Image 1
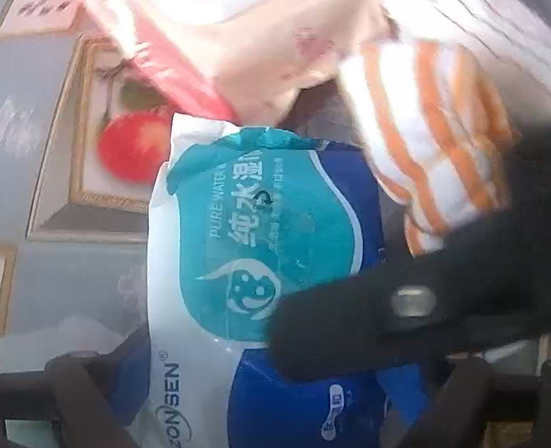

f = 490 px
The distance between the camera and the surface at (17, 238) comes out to 204 millimetres.
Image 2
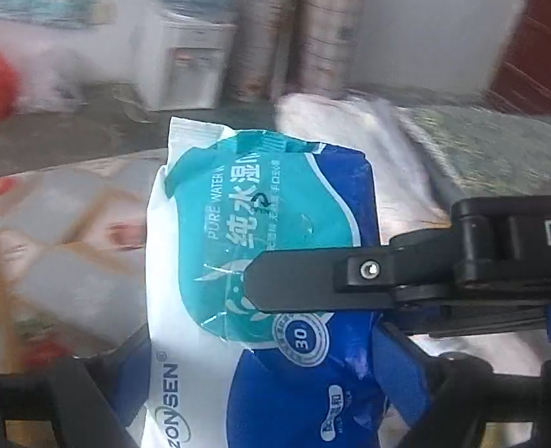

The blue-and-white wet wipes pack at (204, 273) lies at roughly 134 millimetres from the camera.
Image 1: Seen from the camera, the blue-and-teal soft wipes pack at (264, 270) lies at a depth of 132 millimetres.
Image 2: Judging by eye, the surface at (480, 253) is 87 millimetres from the camera.
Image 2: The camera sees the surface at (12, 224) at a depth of 494 millimetres.
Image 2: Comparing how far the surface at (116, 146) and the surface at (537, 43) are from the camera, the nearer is the surface at (116, 146).
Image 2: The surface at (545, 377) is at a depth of 87 millimetres.
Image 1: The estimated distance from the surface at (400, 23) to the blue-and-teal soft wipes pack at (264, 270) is 153 millimetres.
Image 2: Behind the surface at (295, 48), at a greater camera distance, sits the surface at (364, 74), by 377 millimetres.
